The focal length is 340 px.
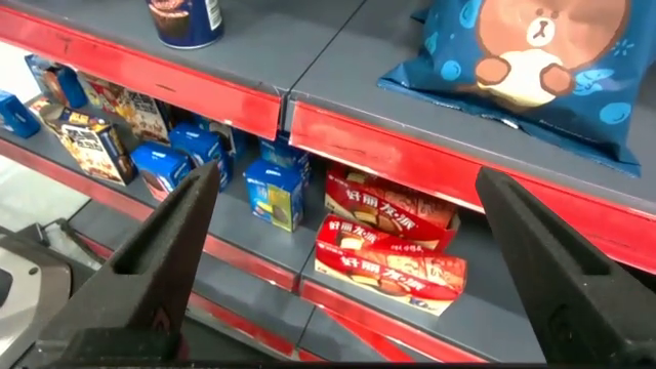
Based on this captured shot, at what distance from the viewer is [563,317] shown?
3.05 inches

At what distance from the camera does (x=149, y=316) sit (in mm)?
71

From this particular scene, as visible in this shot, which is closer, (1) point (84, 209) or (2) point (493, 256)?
(2) point (493, 256)

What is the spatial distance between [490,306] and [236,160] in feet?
1.907

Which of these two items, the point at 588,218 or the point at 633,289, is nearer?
the point at 633,289

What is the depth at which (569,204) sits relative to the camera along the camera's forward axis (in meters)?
0.253

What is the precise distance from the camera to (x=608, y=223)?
24.8 cm

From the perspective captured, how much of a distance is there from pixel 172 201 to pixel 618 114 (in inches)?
11.21

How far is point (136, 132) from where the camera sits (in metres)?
0.779

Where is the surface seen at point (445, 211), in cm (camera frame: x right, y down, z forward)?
(20.1, 4.8, 57.1)

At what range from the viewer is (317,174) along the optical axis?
2.395ft

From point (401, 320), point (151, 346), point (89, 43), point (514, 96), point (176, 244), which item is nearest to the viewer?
point (151, 346)

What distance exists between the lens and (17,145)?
774mm

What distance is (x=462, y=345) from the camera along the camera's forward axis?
56.2cm

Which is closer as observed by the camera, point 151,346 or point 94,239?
point 151,346

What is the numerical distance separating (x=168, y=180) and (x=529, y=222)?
0.623m

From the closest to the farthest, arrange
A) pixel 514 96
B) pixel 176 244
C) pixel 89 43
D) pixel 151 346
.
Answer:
pixel 151 346
pixel 176 244
pixel 514 96
pixel 89 43

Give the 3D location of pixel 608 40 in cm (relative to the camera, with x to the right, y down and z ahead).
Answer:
(18.1, -9.2, 21.5)

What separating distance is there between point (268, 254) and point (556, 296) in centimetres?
60.1

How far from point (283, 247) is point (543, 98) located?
0.512m

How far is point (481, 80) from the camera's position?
0.252 m

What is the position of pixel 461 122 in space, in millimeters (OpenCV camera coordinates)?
(113, -51, 281)

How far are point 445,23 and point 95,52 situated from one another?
352mm
